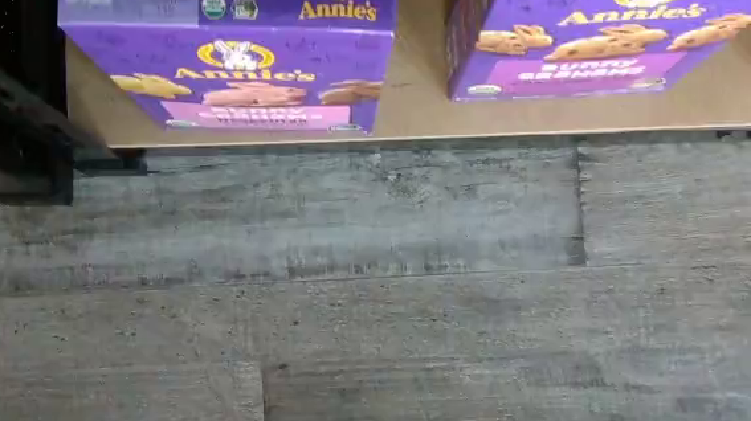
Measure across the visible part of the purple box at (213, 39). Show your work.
True size ~ 13.5 cm
Endpoints: (72, 39), (392, 39)
Apparent size = 392 - 72 = 320 px
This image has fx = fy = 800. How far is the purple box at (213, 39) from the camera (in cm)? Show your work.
Depth = focal length * true size / apparent size = 800 * 13.5 / 320 = 33.8 cm
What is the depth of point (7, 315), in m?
0.59
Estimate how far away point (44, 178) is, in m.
0.55
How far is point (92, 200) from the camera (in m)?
0.60
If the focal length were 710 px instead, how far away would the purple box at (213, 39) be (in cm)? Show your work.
Depth = focal length * true size / apparent size = 710 * 13.5 / 320 = 30.0 cm
